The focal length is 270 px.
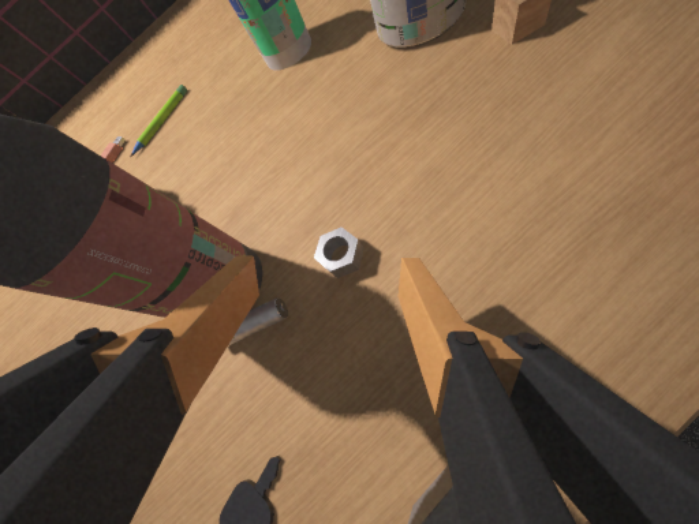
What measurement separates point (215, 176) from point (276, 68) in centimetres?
13.5

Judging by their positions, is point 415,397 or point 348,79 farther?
point 348,79

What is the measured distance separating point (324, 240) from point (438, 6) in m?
0.196

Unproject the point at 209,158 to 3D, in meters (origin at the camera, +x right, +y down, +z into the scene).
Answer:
(-0.138, -0.102, 0.267)

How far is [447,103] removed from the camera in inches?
7.61

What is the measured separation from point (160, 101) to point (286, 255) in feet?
1.076

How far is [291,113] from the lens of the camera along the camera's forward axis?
0.818 feet

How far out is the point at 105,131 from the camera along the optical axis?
0.374m

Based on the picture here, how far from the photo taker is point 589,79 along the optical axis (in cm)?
16.4

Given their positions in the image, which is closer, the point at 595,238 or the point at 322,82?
the point at 595,238

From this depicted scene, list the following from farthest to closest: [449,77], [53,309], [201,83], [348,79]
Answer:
[201,83], [53,309], [348,79], [449,77]

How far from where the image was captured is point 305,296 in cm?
17.5

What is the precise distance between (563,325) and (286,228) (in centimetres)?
17.3

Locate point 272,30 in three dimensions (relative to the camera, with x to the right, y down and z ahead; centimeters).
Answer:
(-7.1, -21.4, 25.0)

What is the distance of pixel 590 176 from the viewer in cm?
14.3

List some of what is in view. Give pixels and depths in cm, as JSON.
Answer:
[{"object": "pen", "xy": [160, 119], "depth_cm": 32.1}, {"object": "key", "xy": [251, 498], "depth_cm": 13.8}, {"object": "block", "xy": [519, 18], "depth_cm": 17.9}, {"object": "bottle", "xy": [97, 228], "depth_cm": 10.2}, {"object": "nut", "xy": [332, 244], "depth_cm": 17.4}, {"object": "battery", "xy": [261, 318], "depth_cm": 16.4}]

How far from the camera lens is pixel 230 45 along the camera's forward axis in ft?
1.125

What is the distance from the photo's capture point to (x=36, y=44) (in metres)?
0.418
